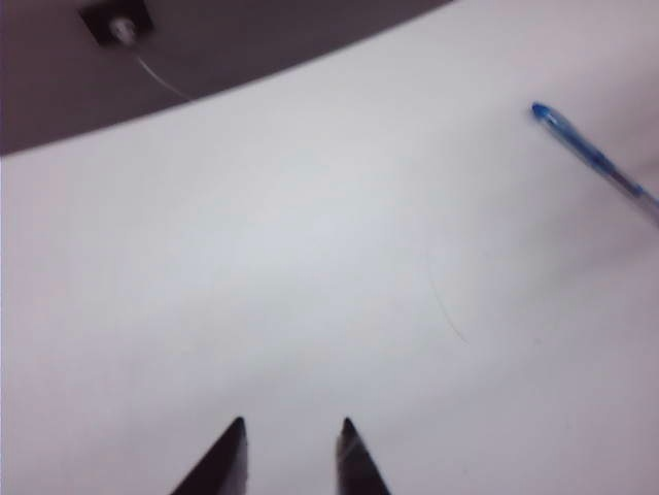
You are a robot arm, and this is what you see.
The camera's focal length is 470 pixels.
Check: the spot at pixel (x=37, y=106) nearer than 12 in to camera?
No.

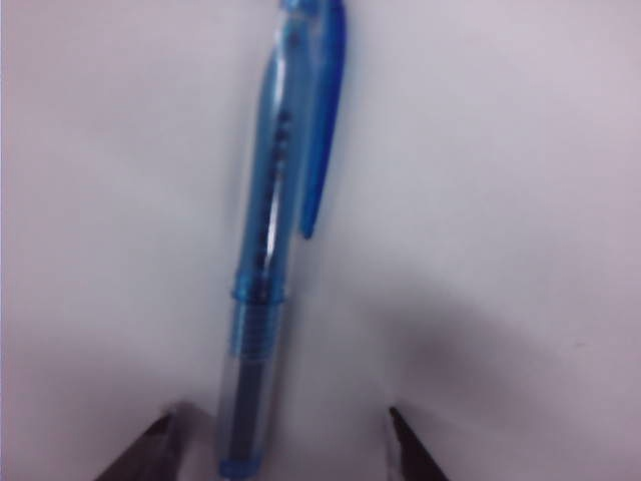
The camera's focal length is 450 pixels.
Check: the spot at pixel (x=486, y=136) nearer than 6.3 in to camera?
Yes.

